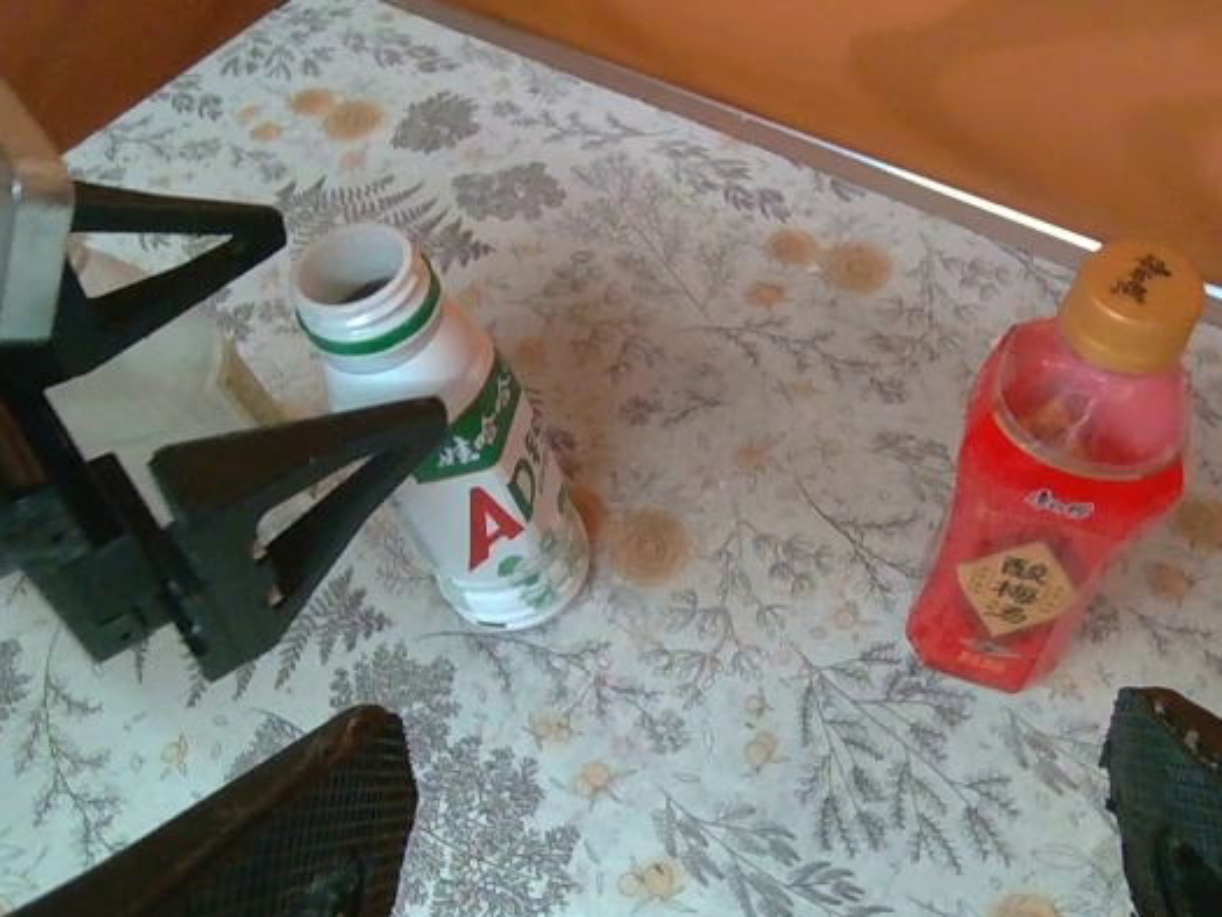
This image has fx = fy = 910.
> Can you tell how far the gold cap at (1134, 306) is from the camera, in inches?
8.3 inches
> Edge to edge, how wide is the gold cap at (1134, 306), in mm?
29 millimeters
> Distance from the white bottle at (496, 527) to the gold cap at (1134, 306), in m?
0.226 meters
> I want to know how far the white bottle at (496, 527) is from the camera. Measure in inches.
13.0 inches
